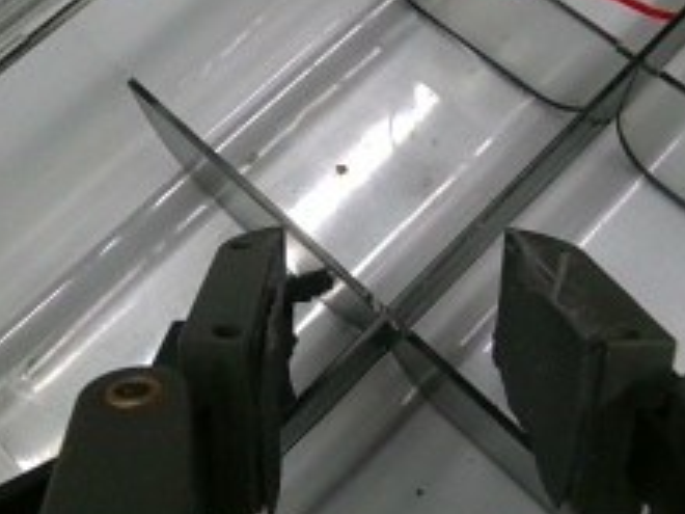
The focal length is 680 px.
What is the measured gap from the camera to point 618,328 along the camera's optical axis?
0.06 m

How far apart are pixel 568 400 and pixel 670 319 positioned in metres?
0.07

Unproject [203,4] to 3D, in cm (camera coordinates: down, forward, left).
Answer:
(-5.5, 15.0, 3.0)

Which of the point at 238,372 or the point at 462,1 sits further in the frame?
the point at 462,1

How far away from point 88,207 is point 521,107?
0.289 feet

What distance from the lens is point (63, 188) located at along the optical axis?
0.445 ft

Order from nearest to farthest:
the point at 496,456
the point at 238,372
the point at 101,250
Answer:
the point at 238,372 → the point at 496,456 → the point at 101,250

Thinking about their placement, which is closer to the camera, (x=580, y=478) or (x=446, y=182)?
(x=580, y=478)

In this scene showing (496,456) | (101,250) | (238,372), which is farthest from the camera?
(101,250)

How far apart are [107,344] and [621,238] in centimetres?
9.7

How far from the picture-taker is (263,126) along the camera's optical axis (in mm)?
137

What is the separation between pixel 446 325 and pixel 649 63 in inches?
2.15

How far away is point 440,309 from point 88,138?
80 millimetres

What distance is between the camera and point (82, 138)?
140 millimetres

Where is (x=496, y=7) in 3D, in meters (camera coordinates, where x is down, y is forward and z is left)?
(-0.052, 0.143, -0.033)

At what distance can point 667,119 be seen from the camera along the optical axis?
0.12m

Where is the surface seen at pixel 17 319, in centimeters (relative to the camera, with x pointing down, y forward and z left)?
(1.2, 12.6, 6.1)

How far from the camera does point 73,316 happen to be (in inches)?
4.94

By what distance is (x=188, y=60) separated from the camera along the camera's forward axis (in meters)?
0.14

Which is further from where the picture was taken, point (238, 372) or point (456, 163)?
point (456, 163)

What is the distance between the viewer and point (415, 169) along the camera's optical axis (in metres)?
0.13

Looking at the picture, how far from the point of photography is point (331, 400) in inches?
4.09
